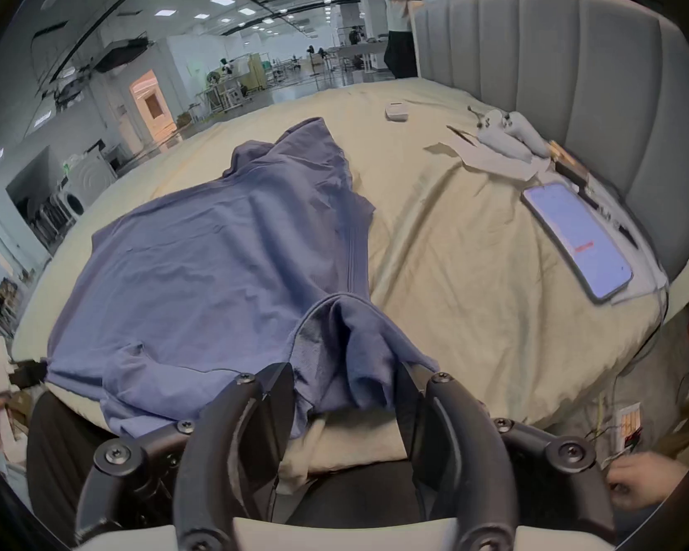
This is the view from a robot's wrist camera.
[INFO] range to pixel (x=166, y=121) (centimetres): 443.1
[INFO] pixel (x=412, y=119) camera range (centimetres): 41.3
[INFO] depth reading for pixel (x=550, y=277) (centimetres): 16.4
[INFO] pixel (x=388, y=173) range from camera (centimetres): 29.4
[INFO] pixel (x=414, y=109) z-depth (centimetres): 45.4
